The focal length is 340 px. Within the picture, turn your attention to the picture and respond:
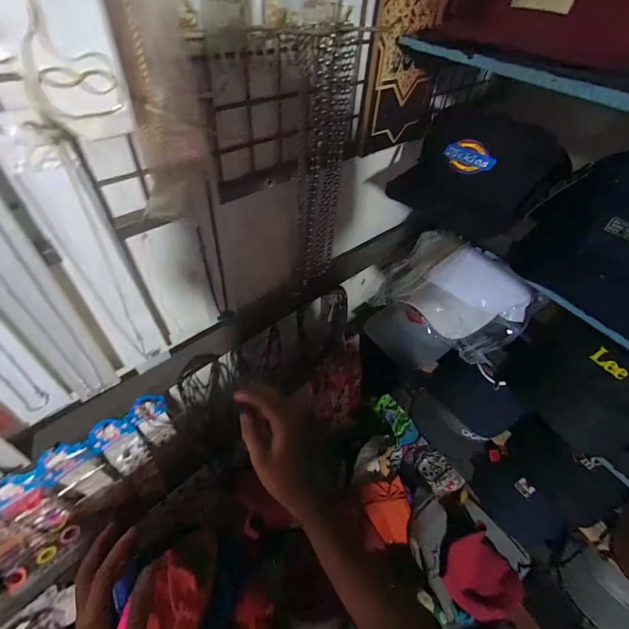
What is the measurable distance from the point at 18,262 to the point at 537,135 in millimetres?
641

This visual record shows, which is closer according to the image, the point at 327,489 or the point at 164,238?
the point at 164,238

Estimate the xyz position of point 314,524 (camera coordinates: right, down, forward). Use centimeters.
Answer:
(0.3, 46.4, 75.4)

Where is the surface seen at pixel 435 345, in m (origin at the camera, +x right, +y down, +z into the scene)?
(0.251, 0.063, 0.688)

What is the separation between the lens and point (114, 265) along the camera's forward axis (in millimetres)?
315

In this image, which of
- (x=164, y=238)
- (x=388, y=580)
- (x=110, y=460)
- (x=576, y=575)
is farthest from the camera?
(x=388, y=580)

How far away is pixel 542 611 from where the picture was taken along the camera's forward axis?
706 millimetres

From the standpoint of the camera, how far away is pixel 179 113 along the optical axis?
29.2 cm

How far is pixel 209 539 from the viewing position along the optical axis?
2.227ft

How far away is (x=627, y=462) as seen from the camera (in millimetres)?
480

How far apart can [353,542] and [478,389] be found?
0.44 m

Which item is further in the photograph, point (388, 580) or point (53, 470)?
point (388, 580)

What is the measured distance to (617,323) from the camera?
0.37 metres

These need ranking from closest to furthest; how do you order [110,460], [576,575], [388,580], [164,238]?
1. [164,238]
2. [110,460]
3. [576,575]
4. [388,580]

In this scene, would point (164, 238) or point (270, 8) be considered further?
point (164, 238)

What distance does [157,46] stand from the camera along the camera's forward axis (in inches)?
10.22

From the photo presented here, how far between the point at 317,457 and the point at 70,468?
547mm

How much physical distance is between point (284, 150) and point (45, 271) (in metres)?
0.27

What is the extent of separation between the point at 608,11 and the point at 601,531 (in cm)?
66.7

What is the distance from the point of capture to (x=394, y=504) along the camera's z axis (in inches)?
31.11

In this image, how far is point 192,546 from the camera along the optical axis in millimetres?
671

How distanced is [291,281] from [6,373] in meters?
0.33

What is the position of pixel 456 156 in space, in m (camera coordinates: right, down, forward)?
(0.188, -0.208, 0.436)
